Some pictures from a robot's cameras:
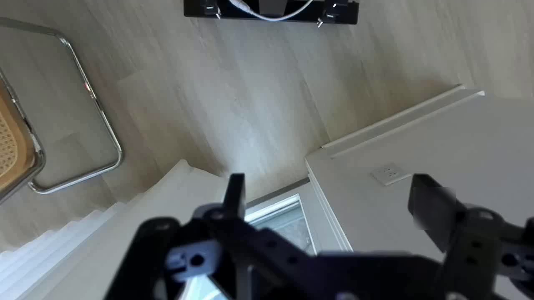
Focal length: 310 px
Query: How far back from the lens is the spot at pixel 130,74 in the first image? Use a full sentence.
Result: The camera depth at the spot at pixel 130,74 in the first image is 112.5 centimetres.
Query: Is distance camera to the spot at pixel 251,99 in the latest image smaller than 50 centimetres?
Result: No.
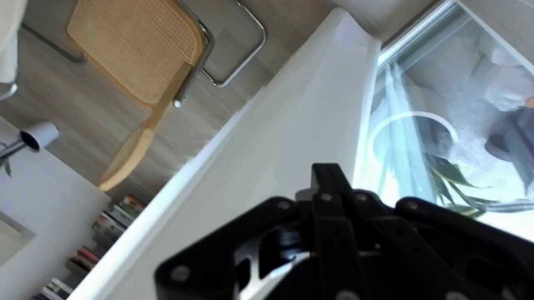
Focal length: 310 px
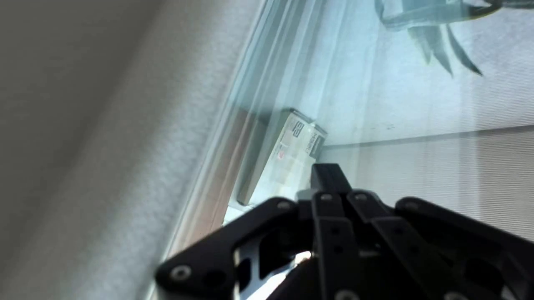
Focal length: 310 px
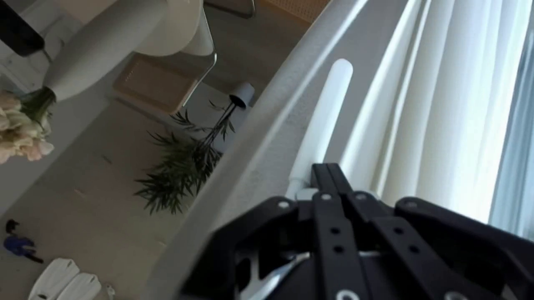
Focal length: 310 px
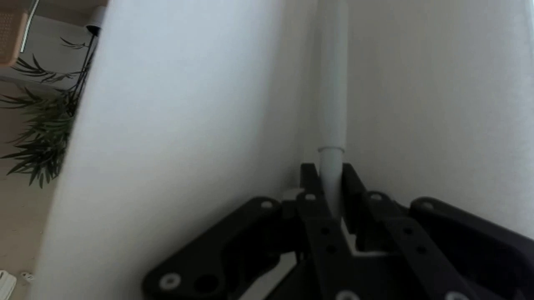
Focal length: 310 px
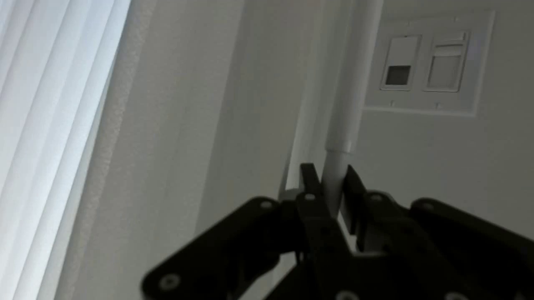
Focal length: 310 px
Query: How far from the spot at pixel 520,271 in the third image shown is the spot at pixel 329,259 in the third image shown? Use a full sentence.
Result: The spot at pixel 329,259 in the third image shown and the spot at pixel 520,271 in the third image shown sit about 5.7 centimetres from each other.
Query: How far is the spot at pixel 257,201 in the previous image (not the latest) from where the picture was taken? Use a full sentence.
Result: The spot at pixel 257,201 in the previous image (not the latest) appears at a camera distance of 12.1 centimetres.
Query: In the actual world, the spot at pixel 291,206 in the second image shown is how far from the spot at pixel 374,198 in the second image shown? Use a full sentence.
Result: Measured point to point, the spot at pixel 291,206 in the second image shown and the spot at pixel 374,198 in the second image shown are 3.5 centimetres apart.
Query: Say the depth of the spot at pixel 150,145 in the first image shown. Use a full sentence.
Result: The distance between the lens and the spot at pixel 150,145 in the first image shown is 118.7 centimetres.
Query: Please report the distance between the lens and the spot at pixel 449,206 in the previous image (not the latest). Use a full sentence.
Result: The z-distance from the camera to the spot at pixel 449,206 in the previous image (not the latest) is 11.9 centimetres.
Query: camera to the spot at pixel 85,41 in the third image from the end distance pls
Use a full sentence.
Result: The spot at pixel 85,41 in the third image from the end appears at a camera distance of 96.8 centimetres.
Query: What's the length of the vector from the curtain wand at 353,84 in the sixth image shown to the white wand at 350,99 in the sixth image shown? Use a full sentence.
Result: Measured in 3D, the distance from the curtain wand at 353,84 in the sixth image shown to the white wand at 350,99 in the sixth image shown is 0.8 centimetres.
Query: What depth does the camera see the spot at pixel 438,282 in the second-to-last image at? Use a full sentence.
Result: The range from the camera to the spot at pixel 438,282 in the second-to-last image is 7.4 centimetres.
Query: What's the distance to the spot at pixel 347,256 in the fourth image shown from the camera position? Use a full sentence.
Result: The depth of the spot at pixel 347,256 in the fourth image shown is 8.5 centimetres.
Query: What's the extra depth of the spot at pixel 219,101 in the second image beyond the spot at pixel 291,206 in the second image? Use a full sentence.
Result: Compared with the spot at pixel 291,206 in the second image, the spot at pixel 219,101 in the second image is farther from the lens by 147.6 centimetres.
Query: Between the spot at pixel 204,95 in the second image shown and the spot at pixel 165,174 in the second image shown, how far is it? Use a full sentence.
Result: A string stretched from the spot at pixel 165,174 in the second image shown to the spot at pixel 204,95 in the second image shown would measure 70.5 centimetres.
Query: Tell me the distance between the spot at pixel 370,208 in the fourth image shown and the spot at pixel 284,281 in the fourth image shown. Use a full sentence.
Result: In the real scene, the spot at pixel 370,208 in the fourth image shown and the spot at pixel 284,281 in the fourth image shown are separated by 5.0 centimetres, point to point.
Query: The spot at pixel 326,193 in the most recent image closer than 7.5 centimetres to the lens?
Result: No.
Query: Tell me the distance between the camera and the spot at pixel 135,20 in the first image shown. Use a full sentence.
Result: The distance between the lens and the spot at pixel 135,20 in the first image shown is 108.0 centimetres.
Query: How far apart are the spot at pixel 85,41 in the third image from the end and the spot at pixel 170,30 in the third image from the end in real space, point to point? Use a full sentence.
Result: The spot at pixel 85,41 in the third image from the end and the spot at pixel 170,30 in the third image from the end sit about 29.4 centimetres from each other.
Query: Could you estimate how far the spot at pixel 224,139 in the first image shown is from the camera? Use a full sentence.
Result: Seen from the camera, the spot at pixel 224,139 in the first image shown lies at a depth of 118.5 centimetres.
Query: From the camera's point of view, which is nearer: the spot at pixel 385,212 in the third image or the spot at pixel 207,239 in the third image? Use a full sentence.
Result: Between the spot at pixel 385,212 in the third image and the spot at pixel 207,239 in the third image, the lens is nearest to the spot at pixel 207,239 in the third image.
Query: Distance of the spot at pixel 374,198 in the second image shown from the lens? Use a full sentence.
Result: The spot at pixel 374,198 in the second image shown sits 12.7 centimetres from the camera.
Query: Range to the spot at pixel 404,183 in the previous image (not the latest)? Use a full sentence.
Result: In camera coordinates, the spot at pixel 404,183 in the previous image (not the latest) has a depth of 17.9 centimetres.
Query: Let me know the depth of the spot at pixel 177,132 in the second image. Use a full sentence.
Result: The spot at pixel 177,132 in the second image is at a depth of 179.3 centimetres.
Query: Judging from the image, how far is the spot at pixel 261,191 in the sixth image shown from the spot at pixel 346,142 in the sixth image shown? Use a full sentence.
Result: Between the spot at pixel 261,191 in the sixth image shown and the spot at pixel 346,142 in the sixth image shown, the distance is 32.0 centimetres.
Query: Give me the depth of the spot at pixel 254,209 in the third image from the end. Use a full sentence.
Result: Measured from the camera, the spot at pixel 254,209 in the third image from the end is 11.7 centimetres away.
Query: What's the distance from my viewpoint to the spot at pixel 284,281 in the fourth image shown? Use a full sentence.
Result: The camera is separated from the spot at pixel 284,281 in the fourth image shown by 8.6 centimetres.
